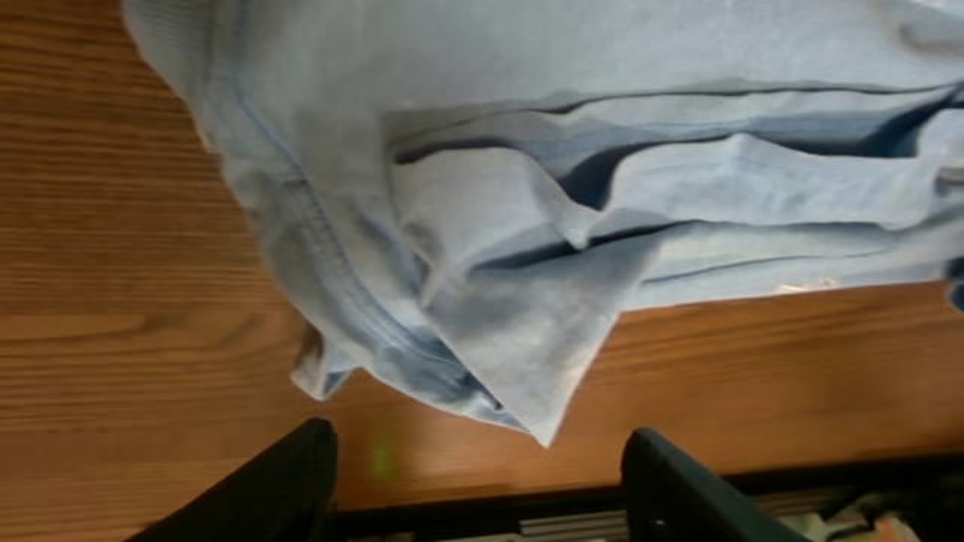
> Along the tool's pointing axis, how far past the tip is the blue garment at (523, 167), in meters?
approximately 0.068m
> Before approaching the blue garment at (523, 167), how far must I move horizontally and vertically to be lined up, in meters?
right 0.012m; up 0.037m
